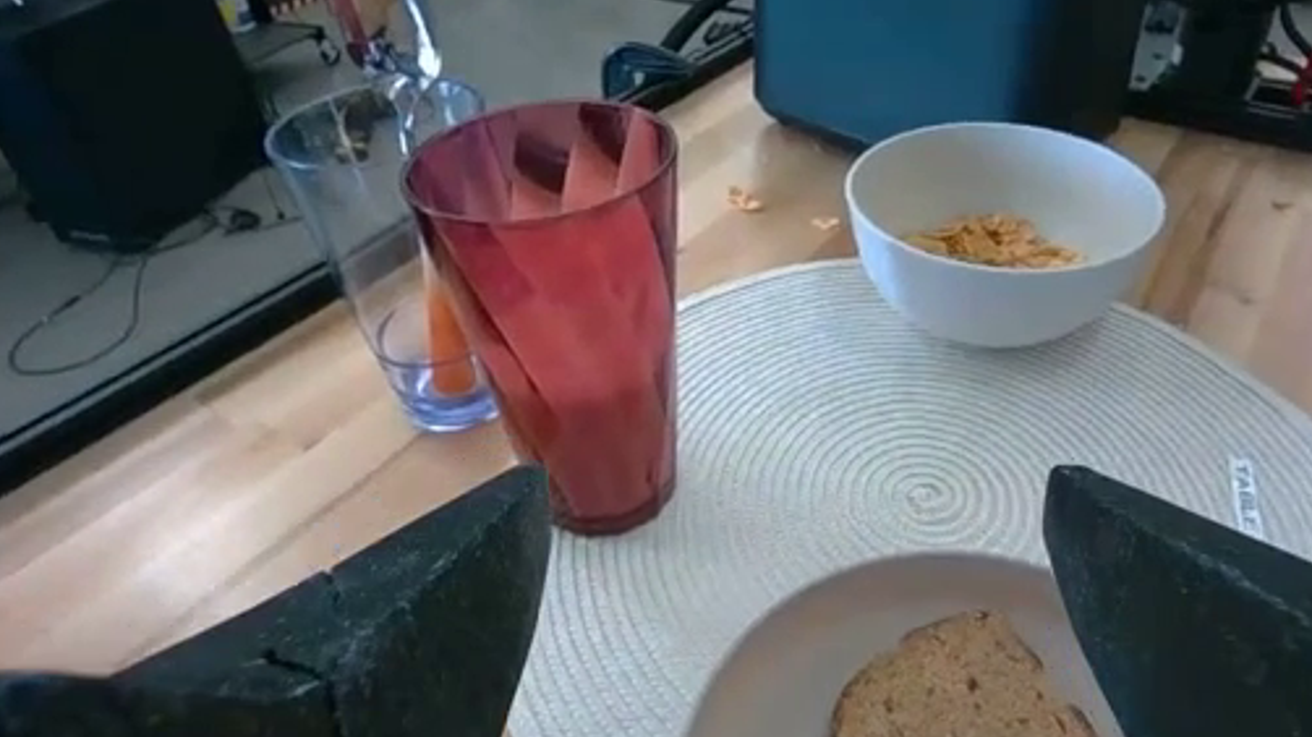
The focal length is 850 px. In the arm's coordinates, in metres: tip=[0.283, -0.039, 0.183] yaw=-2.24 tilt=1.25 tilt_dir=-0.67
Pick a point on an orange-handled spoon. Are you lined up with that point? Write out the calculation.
Orange-handled spoon: pixel (364, 3)
Where the gripper would land if lowered straight down: below the picture
Gap right in the picture ≈ -0.150 m
Gap up in the picture ≈ 0.267 m
Picture right, in the arm's axes = (cos(yaw), sin(yaw)) = (cos(-2.24), sin(-2.24)) = (-0.620, -0.784)
Picture up, in the arm's axes = (-sin(yaw), cos(yaw)) = (0.784, -0.620)
Move = gap right × picture right + gap up × picture up = -0.150 × (-0.620, -0.784) + 0.267 × (0.784, -0.620) = (0.302, -0.048) m
New position = tip + move = (0.283, -0.039) + (0.302, -0.048) = (0.585, -0.087) m
Distance to move = √(0.302² + (-0.048)²) = 0.306 m
Lined up (within 0.02 m)? 0.306 ≥ 0.02, so no
